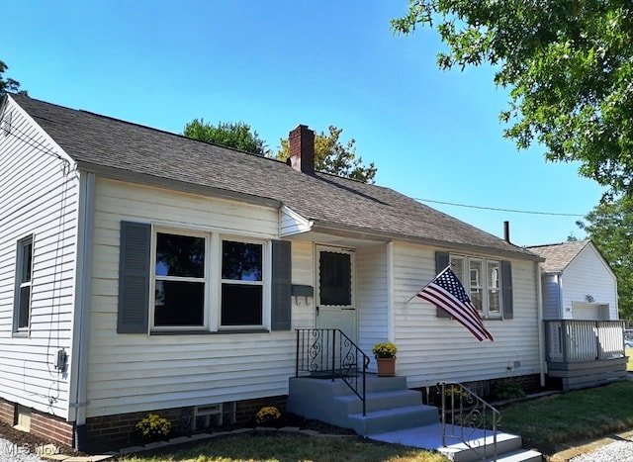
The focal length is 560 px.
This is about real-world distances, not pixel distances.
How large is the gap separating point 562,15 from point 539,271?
8.69 meters

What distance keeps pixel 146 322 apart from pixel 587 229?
46.9 metres

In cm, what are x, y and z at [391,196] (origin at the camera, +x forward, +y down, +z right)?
(1488, -92, 199)

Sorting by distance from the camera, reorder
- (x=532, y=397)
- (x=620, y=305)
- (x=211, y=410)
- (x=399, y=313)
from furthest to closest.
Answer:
(x=620, y=305), (x=532, y=397), (x=399, y=313), (x=211, y=410)

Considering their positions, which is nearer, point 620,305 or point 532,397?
point 532,397

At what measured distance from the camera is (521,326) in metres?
13.6

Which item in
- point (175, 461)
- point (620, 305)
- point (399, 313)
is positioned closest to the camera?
point (175, 461)

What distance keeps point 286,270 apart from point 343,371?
7.36 ft

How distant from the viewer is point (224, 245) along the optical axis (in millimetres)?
8797

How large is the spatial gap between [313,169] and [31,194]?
6706 mm

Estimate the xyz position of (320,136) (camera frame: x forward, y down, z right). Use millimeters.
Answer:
(31312, -5320, 249)

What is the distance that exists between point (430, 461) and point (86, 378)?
14.1 feet

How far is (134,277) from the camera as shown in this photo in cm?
753

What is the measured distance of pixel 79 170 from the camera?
23.4 feet

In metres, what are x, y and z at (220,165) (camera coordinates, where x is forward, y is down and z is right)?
(10.55, -1.23, -1.82)

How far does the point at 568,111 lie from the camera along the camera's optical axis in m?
8.68

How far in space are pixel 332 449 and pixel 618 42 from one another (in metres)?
6.07

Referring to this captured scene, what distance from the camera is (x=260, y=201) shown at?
914 centimetres

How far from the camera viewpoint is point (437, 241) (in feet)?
36.9

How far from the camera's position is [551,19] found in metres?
7.23

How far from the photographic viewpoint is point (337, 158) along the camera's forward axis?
31.3 metres

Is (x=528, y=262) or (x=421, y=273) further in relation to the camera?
(x=528, y=262)

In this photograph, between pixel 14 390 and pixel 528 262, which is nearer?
pixel 14 390
